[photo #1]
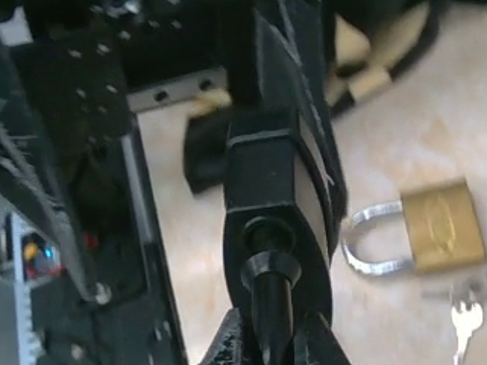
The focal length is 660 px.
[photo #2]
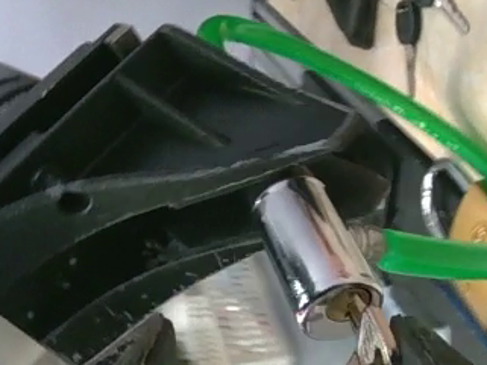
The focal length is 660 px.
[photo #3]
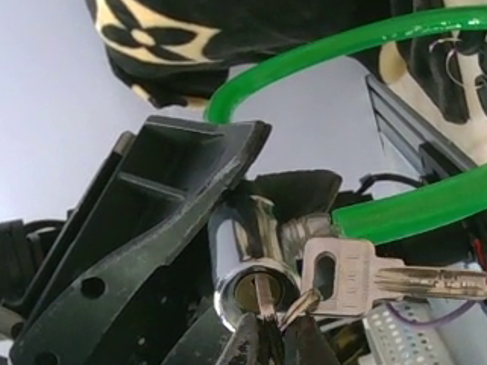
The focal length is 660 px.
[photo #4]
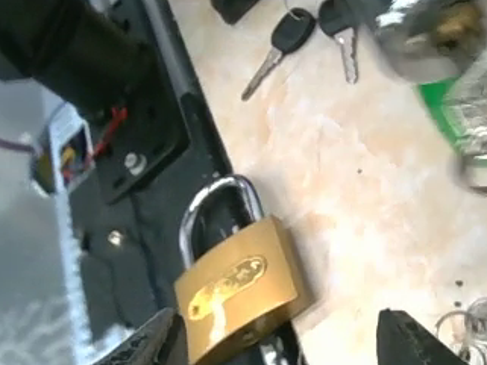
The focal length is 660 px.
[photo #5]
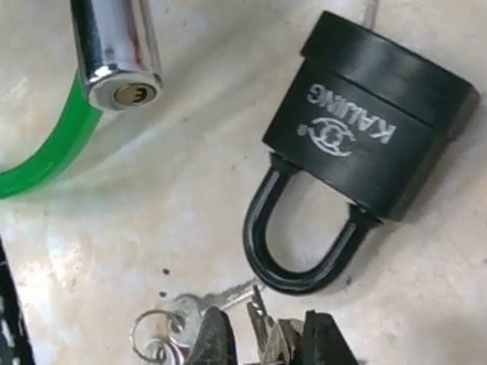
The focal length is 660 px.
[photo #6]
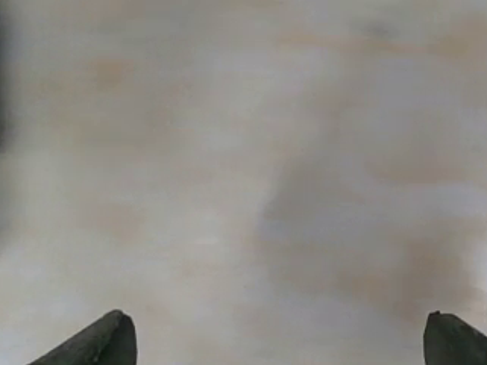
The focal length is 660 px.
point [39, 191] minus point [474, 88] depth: 0.034 metres
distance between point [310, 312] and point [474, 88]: 0.088 metres
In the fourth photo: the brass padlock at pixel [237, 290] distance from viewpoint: 0.304 metres
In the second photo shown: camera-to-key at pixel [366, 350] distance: 0.136 metres
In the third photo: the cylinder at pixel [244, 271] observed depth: 0.149 metres
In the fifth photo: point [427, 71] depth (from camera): 0.189 metres
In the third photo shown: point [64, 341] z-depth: 0.221 metres
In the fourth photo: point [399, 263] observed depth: 0.276 metres
